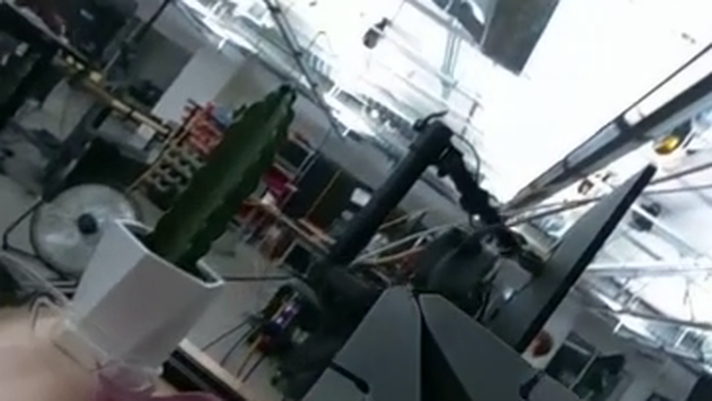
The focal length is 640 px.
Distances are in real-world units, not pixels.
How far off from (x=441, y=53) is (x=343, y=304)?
427.5cm

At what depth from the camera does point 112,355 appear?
2.287 feet

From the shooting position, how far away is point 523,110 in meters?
4.551

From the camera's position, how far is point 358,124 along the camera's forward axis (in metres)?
4.707

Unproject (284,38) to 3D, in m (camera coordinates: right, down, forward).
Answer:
(-0.529, -1.204, 4.728)

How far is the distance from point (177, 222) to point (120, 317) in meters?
0.120

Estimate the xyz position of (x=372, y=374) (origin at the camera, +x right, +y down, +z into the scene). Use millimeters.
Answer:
(2, 20, 73)

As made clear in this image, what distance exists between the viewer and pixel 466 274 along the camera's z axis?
673 millimetres

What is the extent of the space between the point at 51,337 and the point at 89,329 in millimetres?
45

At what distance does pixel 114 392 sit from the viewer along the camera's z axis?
2.237 feet

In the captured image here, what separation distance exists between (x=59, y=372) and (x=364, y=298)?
12.51 inches

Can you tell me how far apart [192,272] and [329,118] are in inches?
157.78

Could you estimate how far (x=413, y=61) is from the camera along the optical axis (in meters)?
4.669

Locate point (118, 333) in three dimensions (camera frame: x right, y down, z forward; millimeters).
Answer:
(-260, 146, 694)

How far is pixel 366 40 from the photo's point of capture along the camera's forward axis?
4.673m

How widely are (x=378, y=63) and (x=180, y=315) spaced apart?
4.145 meters

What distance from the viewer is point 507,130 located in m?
4.556

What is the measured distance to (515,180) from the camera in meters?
4.592
